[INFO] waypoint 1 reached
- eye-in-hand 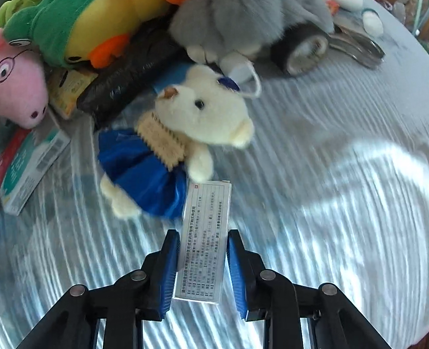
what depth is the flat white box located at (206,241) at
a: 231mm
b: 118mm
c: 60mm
b
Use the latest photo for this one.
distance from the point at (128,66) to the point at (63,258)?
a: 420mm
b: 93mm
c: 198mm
c
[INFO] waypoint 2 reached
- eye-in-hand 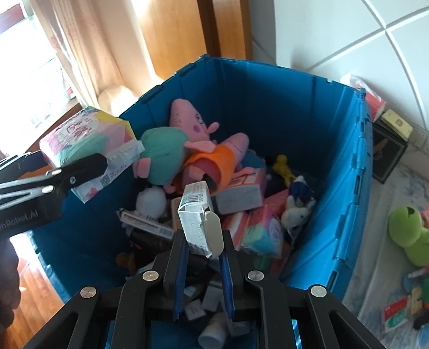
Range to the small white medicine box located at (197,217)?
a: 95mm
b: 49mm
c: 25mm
a
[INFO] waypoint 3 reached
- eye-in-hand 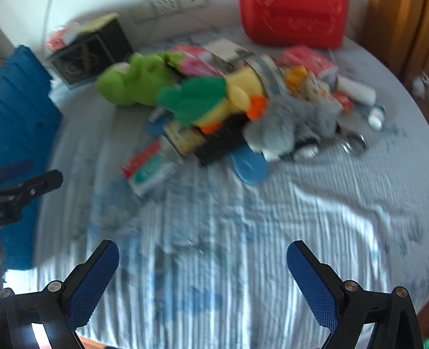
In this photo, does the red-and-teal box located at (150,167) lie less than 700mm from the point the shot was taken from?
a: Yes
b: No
a
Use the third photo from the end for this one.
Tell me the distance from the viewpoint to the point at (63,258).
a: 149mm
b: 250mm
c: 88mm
a
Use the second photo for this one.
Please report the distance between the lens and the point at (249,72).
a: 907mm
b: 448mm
b
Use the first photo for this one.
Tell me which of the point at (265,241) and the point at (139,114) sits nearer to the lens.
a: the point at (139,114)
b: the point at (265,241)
b
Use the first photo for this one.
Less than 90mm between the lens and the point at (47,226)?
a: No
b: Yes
a
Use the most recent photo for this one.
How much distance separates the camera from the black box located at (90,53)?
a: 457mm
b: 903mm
a
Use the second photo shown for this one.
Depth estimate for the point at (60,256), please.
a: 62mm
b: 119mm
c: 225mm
c
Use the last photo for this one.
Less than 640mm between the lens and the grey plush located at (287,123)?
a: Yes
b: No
a
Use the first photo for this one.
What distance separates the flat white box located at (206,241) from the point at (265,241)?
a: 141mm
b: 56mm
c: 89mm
b
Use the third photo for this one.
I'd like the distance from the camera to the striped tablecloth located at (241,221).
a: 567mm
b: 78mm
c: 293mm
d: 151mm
c
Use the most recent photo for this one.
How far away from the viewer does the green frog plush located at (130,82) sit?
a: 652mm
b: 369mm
b
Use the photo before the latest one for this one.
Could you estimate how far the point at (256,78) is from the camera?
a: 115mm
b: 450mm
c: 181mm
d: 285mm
b
